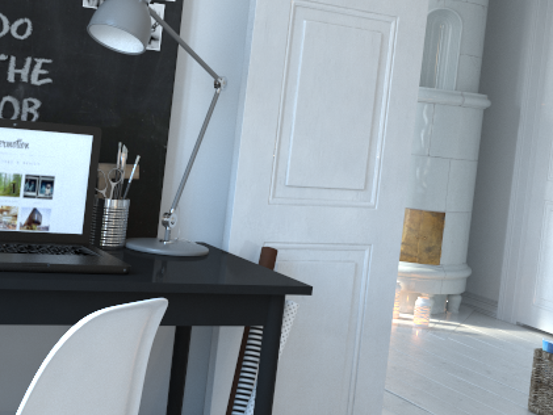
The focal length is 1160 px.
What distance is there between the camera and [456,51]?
22.4ft

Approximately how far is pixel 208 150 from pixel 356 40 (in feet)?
1.85

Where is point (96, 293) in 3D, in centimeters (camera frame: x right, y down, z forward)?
(-40, 19, 261)

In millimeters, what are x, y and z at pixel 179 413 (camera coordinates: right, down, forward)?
(-270, 569, 3310)

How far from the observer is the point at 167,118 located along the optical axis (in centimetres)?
334

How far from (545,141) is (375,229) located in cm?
343

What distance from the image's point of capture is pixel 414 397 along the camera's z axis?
4.97 meters

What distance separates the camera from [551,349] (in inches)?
193

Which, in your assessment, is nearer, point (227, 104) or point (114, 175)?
point (114, 175)

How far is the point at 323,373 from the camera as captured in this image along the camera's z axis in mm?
3628

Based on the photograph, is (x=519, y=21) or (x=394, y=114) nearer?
(x=394, y=114)

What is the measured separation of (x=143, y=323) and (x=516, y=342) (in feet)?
15.3

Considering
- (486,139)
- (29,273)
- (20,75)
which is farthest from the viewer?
(486,139)

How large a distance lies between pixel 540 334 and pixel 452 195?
37.2 inches

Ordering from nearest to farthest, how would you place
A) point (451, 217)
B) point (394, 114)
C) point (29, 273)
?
point (29, 273), point (394, 114), point (451, 217)

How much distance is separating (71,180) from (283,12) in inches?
33.5

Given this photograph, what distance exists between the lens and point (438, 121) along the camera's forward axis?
676 cm

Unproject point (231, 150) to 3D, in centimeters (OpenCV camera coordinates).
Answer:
(-13, -17, 351)

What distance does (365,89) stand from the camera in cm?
357

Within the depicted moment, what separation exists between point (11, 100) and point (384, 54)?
3.82 ft

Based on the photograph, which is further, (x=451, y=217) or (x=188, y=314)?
(x=451, y=217)

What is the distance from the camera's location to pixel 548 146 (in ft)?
22.3

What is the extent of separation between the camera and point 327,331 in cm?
361
